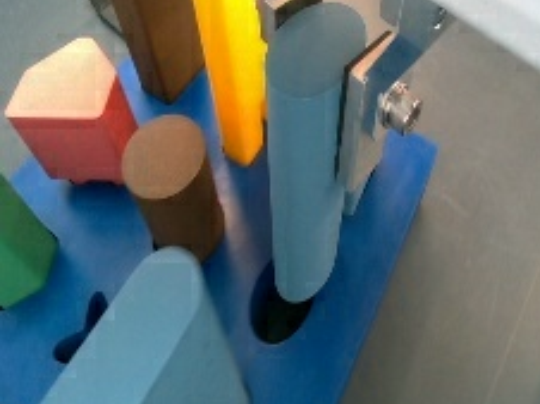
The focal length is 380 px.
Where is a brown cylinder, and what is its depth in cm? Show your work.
Position in the image: (166, 166)
Edges: (137, 199), (211, 181)
Apparent size = sqrt((211 - 137)**2 + (199 - 181)**2) = 76 px
Real size ~ 3.5 cm
Distance = focal length * real size / apparent size = 380 * 3.5 / 76 = 17.5 cm
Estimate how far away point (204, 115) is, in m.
0.260
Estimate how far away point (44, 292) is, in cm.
20.6
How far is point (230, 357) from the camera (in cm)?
13.5
